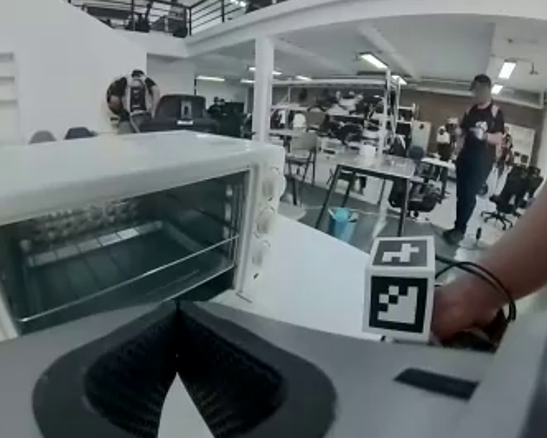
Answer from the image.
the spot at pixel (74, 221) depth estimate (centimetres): 35.1
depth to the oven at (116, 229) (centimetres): 41.7
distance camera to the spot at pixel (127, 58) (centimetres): 258.9
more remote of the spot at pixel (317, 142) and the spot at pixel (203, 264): spot at pixel (317, 142)
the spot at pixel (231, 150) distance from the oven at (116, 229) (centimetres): 29.5
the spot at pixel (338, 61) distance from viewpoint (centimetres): 474.7
